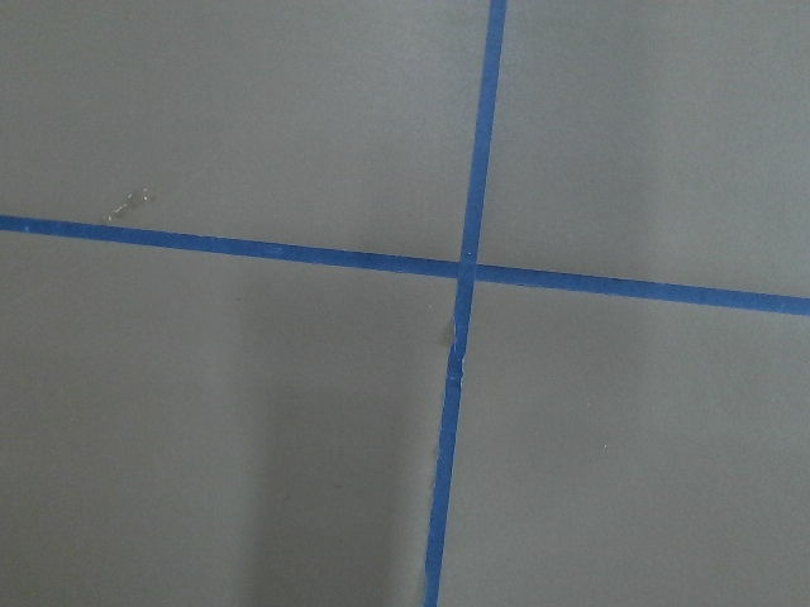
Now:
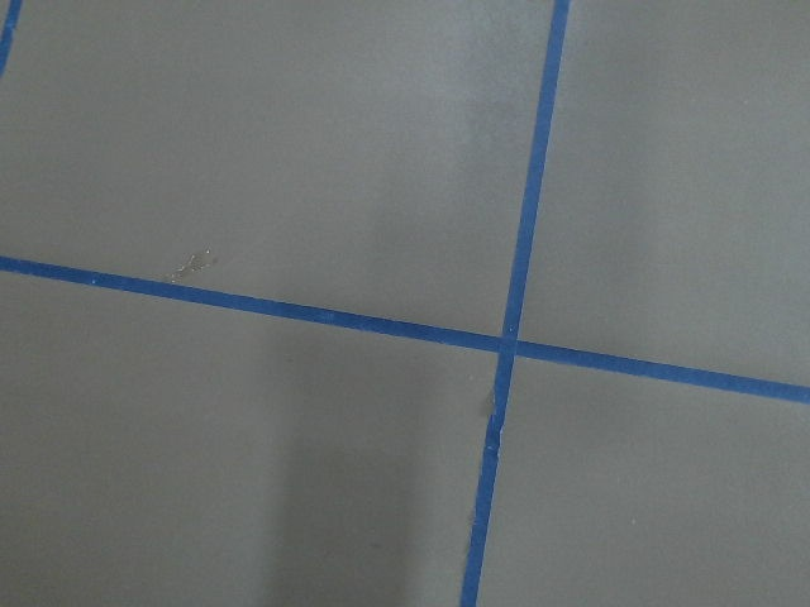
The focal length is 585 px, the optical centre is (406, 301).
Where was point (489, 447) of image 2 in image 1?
[451, 377]
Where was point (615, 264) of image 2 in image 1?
[577, 178]
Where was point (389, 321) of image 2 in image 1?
[340, 252]
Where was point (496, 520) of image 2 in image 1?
[462, 453]
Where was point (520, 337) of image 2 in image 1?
[480, 260]
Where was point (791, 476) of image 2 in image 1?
[770, 390]
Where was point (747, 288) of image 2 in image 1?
[718, 195]
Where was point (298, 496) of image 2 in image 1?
[254, 440]
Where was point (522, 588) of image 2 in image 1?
[491, 521]
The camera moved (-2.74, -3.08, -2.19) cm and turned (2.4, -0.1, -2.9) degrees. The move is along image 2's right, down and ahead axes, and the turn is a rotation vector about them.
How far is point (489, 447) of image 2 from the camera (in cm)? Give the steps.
Same point in image 1: (451, 377)
Lens distortion: small
Without the rotation = (451, 377) rotated by (-2.4, 0.1, 2.9) degrees = (448, 404)
Shift in y = 404 - 447 = -43 px
Pixels from centre = 404 - 301 = 103 px
Depth = (focal length * move down - pixels from centre * move ahead) / shift = (585 * (-3.08) - 103 * (-2.19)) / (-43) = (-1801.8 - (-225.57)) / (-43) = -1576.23 / (-43) = 36.7 cm
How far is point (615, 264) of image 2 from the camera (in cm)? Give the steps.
Same point in image 1: (577, 178)
Lens distortion: small
Without the rotation = (577, 178) rotated by (-2.4, 0.1, 2.9) degrees = (582, 212)
Shift in y = 212 - 264 = -52 px
Pixels from centre = 212 - 301 = -89 px
Depth = (focal length * move down - pixels from centre * move ahead) / shift = (585 * (-3.08) - (-89) * (-2.19)) / (-52) = (-1801.8 - 194.91) / (-52) = -1996.71 / (-52) = 38.4 cm
